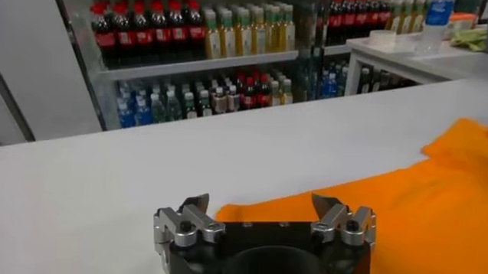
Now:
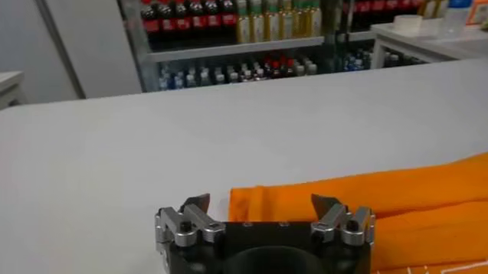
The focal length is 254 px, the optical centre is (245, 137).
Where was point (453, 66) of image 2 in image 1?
[452, 87]
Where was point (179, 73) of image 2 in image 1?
[141, 91]
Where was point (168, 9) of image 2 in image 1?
[125, 20]
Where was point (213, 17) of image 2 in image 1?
[179, 30]
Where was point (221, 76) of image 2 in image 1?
[190, 95]
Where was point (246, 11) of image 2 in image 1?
[215, 23]
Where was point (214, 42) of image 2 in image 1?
[181, 57]
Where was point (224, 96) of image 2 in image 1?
[207, 134]
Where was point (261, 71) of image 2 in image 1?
[234, 88]
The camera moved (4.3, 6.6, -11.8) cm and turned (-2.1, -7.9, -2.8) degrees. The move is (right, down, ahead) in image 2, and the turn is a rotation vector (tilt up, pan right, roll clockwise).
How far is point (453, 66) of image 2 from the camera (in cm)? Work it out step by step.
Same point in image 1: (452, 87)
Lens distortion: small
With the camera's turn undone = (452, 87) rotated by (2.1, 7.9, 2.8) degrees = (523, 82)
Shift in x = 523 − 453 = 70 px
Pixels from centre = 523 − 245 = 278 px
Depth = (focal length × move right − pixels from centre × move ahead) ÷ shift = (254 × 4.3 − 278 × (-11.8)) ÷ 70 = (1092.2 − (-3280.4)) ÷ 70 = 4372.6 ÷ 70 = 62.5 cm
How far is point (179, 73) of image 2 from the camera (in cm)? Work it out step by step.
Same point in image 1: (141, 91)
Lens distortion: small
With the camera's turn undone = (141, 91) rotated by (2.1, 7.9, 2.8) degrees = (182, 80)
Shift in y = 80 − 73 = 7 px, too small to triangulate
Depth ≈ 141.6 cm
